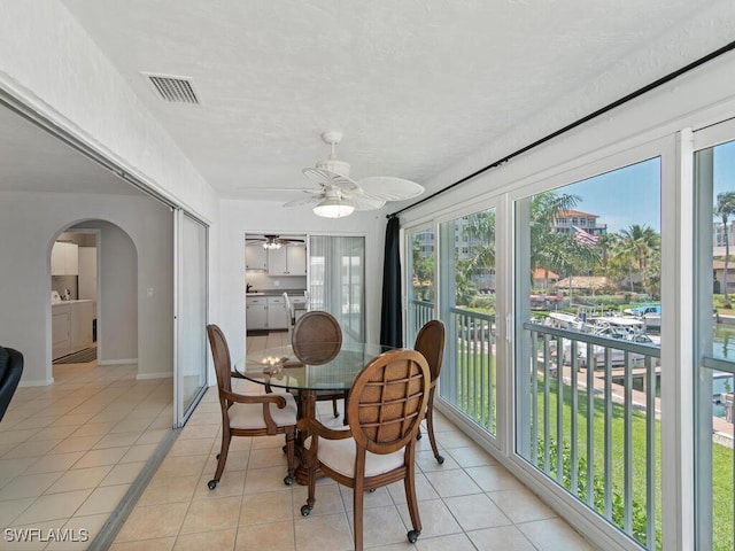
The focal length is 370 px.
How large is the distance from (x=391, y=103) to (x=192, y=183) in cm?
208

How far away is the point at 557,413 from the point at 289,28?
2.47 metres

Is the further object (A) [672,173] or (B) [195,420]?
(B) [195,420]

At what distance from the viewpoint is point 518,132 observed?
243cm

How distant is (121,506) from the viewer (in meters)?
2.12

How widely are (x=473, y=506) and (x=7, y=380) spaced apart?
2.75m

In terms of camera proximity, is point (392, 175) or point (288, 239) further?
point (288, 239)

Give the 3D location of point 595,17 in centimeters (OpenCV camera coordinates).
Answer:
(86, -97, 140)

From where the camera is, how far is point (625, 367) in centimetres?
183

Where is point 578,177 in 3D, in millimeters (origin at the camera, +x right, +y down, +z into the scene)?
(1128, -526, 1989)

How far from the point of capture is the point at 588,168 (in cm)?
192

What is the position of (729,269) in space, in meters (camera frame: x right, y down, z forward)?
(1.34, -0.02, 1.37)

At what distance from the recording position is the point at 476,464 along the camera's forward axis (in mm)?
2652

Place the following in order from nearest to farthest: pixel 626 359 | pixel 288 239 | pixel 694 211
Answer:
pixel 694 211 → pixel 626 359 → pixel 288 239

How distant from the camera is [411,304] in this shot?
15.1ft

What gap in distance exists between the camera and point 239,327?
4.74 metres

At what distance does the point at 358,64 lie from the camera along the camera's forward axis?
1.71 m

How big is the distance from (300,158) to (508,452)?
2.75m

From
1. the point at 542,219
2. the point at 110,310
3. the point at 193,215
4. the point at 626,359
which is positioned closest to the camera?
the point at 626,359

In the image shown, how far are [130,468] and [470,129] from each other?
10.9 ft

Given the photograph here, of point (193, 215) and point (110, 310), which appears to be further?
point (110, 310)

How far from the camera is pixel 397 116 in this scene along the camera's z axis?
90.8 inches

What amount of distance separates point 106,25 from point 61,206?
4.07 metres
